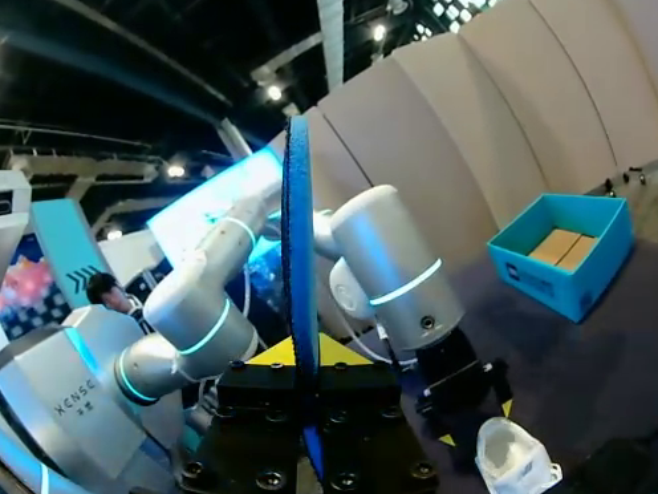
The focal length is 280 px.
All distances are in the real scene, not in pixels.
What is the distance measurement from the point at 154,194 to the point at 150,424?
6489mm

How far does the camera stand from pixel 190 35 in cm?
301.2

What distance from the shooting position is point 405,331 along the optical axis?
29.5 cm

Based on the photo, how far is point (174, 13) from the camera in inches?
95.66

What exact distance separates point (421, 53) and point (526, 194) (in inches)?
53.96

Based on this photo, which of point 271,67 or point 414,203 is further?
point 271,67

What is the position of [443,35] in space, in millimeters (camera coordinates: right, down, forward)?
(945, -1639, 1597)

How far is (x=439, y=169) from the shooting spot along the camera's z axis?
1786 mm

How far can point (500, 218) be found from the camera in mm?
1808

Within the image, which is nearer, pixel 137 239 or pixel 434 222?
pixel 434 222

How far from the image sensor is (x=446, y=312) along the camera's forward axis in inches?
11.33

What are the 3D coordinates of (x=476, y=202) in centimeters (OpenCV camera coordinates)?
(106.6, -30.4, 179.1)

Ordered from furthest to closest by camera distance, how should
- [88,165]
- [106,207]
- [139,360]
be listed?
1. [106,207]
2. [88,165]
3. [139,360]

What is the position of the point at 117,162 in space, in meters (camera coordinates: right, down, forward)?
(-4.252, -1.661, 4.264)

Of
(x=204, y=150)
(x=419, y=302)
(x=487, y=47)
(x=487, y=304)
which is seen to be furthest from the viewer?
(x=204, y=150)

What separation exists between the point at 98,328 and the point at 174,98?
16.943 ft

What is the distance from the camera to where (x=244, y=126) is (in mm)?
5977

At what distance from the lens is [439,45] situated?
159.9 cm

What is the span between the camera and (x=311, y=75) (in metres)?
5.40

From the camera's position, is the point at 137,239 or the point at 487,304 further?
the point at 137,239

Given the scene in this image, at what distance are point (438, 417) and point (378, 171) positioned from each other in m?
1.77

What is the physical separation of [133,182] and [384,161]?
18.441 ft

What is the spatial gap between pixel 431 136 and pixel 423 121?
114 mm
